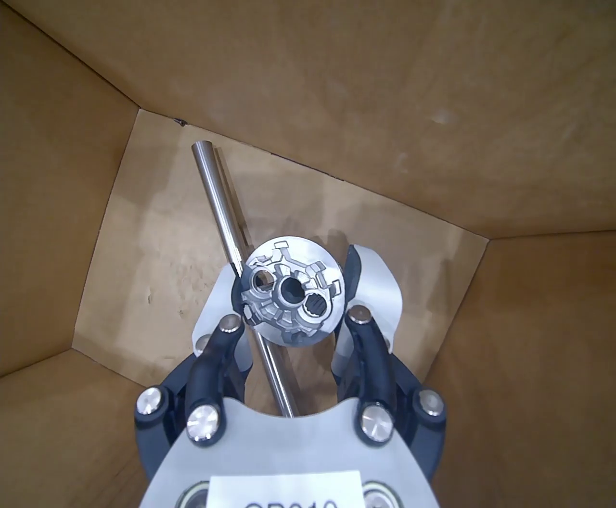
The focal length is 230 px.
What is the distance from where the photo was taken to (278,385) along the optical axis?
14.9cm
